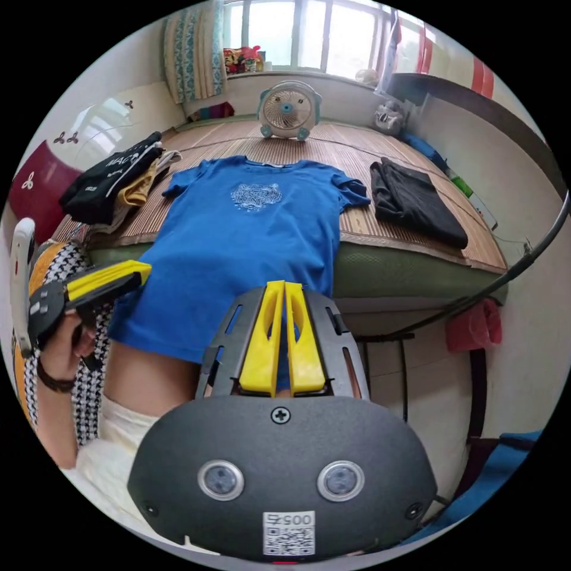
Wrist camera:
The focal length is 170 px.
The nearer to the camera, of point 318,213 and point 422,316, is point 318,213.
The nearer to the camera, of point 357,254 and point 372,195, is point 357,254.
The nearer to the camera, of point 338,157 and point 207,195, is point 207,195.
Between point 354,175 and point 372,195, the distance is 135mm.
